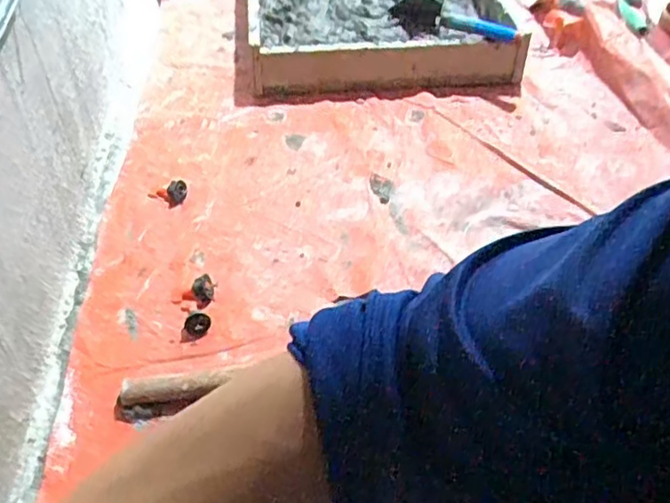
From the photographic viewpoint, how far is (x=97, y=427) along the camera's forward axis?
2.384ft

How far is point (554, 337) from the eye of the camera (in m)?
0.29

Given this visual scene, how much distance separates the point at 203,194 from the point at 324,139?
10.01 inches

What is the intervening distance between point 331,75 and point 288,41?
0.18 m

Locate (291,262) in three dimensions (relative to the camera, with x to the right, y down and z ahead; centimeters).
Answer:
(-6.4, 1.6, 93.5)

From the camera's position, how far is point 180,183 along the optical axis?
3.325 feet

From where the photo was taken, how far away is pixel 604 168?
1.12m

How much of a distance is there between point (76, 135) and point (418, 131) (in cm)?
59.6

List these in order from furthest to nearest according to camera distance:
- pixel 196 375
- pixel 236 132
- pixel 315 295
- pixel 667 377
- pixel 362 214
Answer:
pixel 236 132, pixel 362 214, pixel 315 295, pixel 196 375, pixel 667 377

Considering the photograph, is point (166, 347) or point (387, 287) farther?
point (387, 287)

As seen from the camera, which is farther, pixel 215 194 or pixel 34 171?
pixel 215 194

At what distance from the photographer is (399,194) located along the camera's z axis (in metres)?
1.06

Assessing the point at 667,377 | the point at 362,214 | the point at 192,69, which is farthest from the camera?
the point at 192,69

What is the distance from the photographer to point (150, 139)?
112.3 centimetres

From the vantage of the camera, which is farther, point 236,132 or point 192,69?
point 192,69

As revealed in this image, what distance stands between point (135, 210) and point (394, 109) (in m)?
0.55

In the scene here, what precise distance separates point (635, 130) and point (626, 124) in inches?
1.05

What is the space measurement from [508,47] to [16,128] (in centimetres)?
94.7

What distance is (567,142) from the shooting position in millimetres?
1167

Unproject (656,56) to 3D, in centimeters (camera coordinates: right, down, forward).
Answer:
(65.3, -39.7, 129.7)

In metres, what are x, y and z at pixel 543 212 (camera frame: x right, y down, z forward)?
(0.345, -0.064, 1.058)

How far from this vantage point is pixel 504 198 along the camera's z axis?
107.2 centimetres

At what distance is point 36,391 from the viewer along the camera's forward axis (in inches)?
29.00
